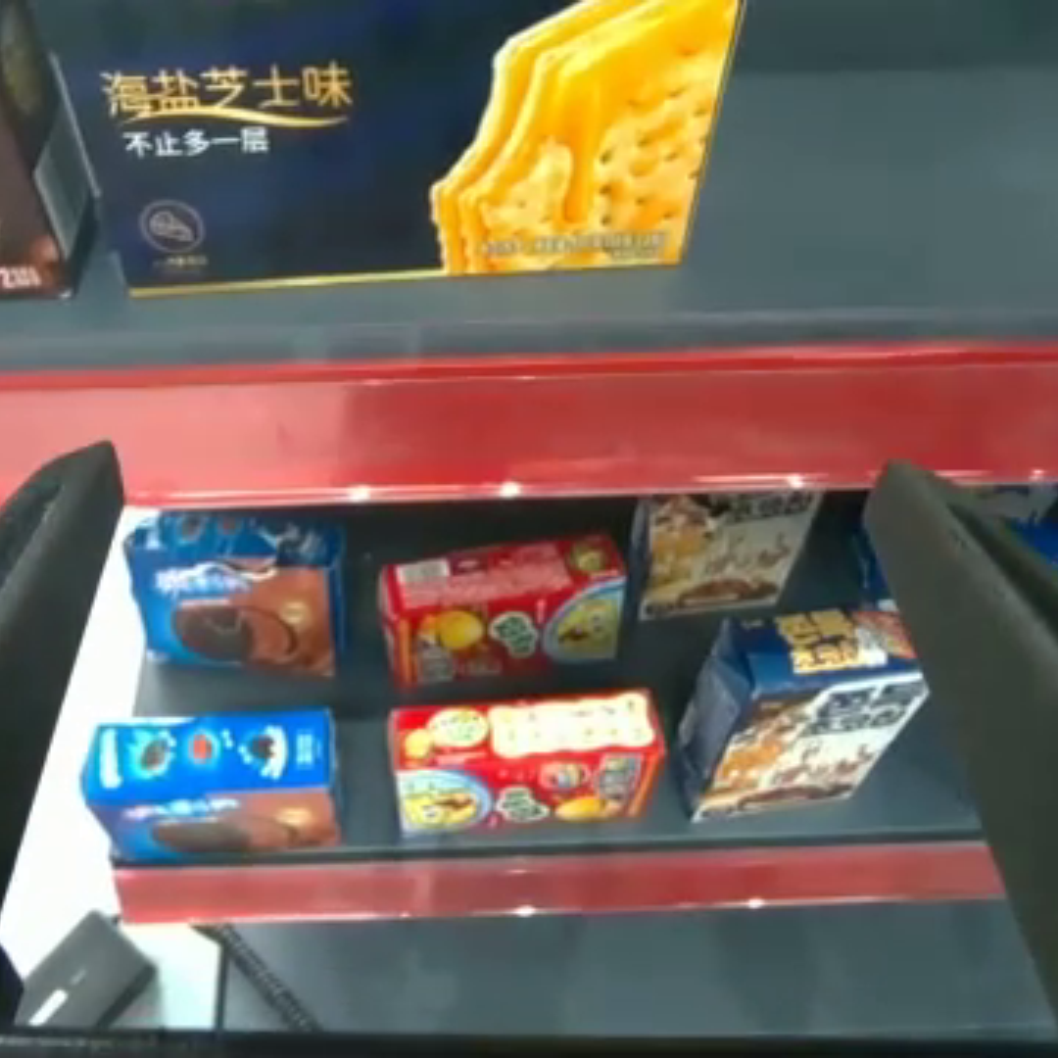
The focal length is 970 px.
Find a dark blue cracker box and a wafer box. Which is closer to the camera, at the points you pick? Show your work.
Dark blue cracker box: pixel (213, 783), depth ≈ 49.4 cm
Wafer box: pixel (342, 136), depth ≈ 21.6 cm
Compare the depths: 21.6 < 49.4
Closer to the camera: wafer box
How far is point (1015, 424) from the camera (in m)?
0.25
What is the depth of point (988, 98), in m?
0.31
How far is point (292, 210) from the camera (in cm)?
23.1
